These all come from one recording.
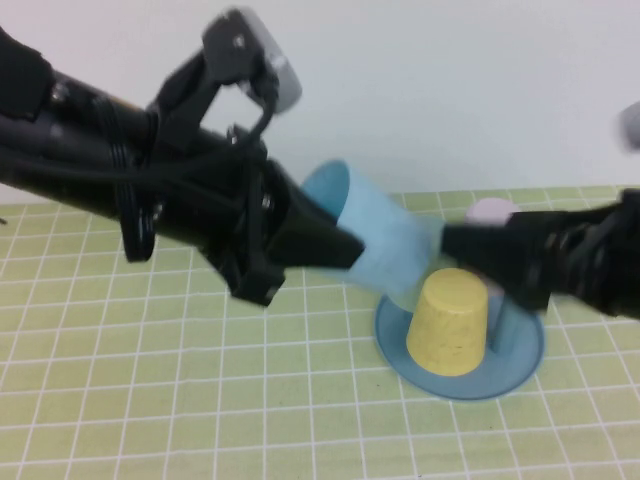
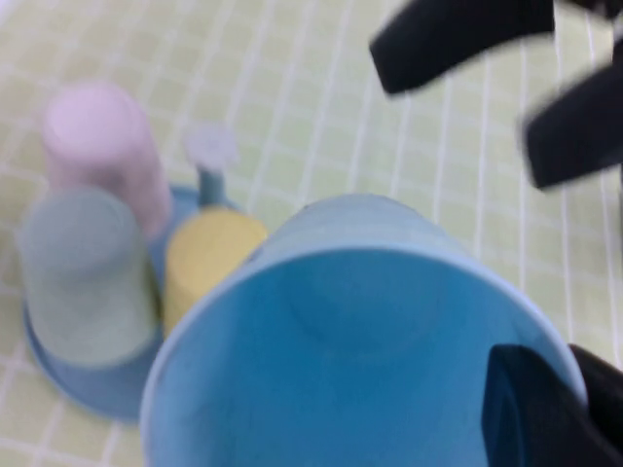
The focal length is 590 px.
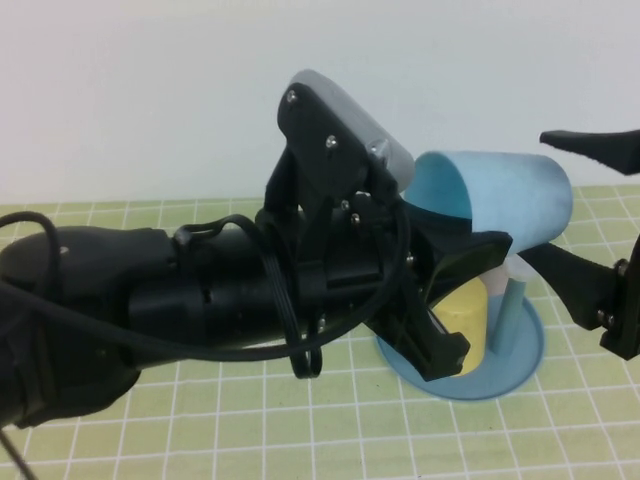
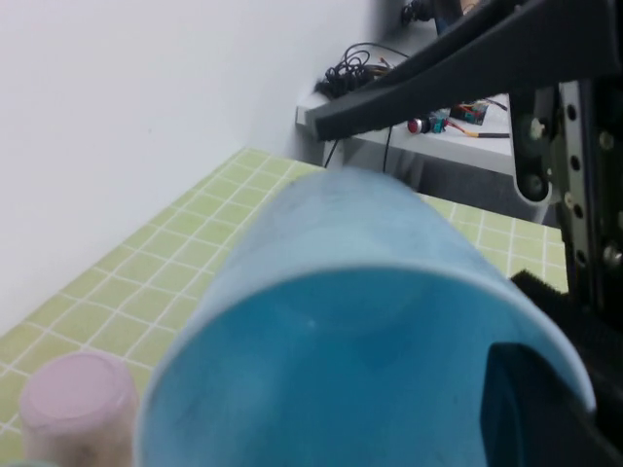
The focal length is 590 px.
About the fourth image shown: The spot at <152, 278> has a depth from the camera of 702 millimeters.
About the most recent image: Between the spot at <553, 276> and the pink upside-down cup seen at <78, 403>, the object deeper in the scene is the spot at <553, 276>.
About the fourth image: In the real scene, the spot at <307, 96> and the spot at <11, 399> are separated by 766 millimeters, point to point.
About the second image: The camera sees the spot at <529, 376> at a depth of 99 millimeters.
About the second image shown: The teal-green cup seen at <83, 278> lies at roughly 310 millimeters from the camera.
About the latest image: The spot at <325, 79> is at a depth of 1164 millimeters.
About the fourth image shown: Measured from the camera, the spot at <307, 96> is 1126 millimeters away.
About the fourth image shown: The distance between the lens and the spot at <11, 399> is 537 millimeters.
